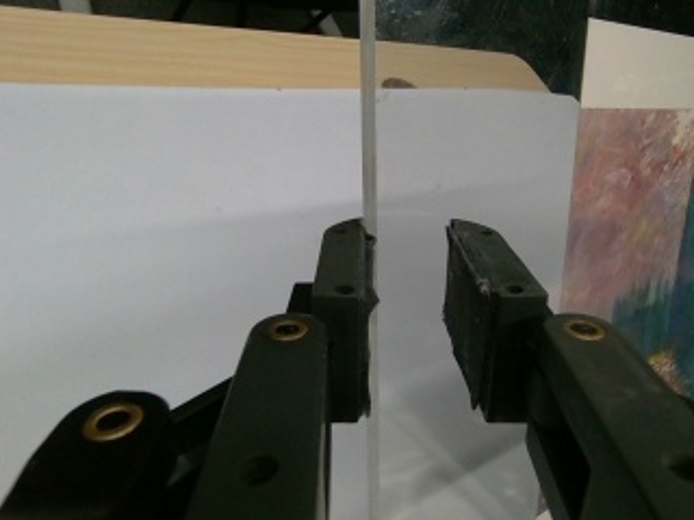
Query: Tell me how far into the scene the spot at pixel (291, 100) sits, measured from the camera. Measure in mm. Roughly is fine.
Result: 378 mm
Query: What is the depth value of the spot at pixel (137, 321) (mm)? Roughly is fine.
Result: 246 mm
Query: Quick one: depth of the spot at pixel (168, 380) (mm)? Roughly is fine.
Result: 236 mm
Query: Which is farther from the spot the photo was taken from, the spot at pixel (113, 128) or the spot at pixel (521, 388)?
Result: the spot at pixel (113, 128)
Query: How far away from the viewer does the spot at pixel (9, 449) sit (mm)? Roughly is fine.
Result: 202 mm
